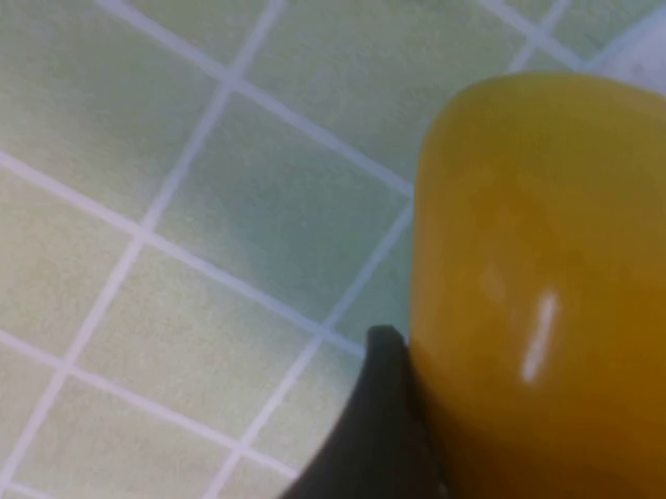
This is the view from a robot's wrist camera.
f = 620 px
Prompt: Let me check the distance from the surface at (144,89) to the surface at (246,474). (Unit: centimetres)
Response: 10.3 centimetres

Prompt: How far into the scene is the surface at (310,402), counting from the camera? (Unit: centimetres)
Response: 16.4 centimetres

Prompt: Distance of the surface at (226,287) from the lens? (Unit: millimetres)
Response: 150 millimetres

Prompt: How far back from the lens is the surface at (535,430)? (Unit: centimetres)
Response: 7.9 centimetres

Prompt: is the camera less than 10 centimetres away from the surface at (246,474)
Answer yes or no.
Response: No

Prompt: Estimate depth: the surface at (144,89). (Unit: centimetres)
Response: 13.2 centimetres

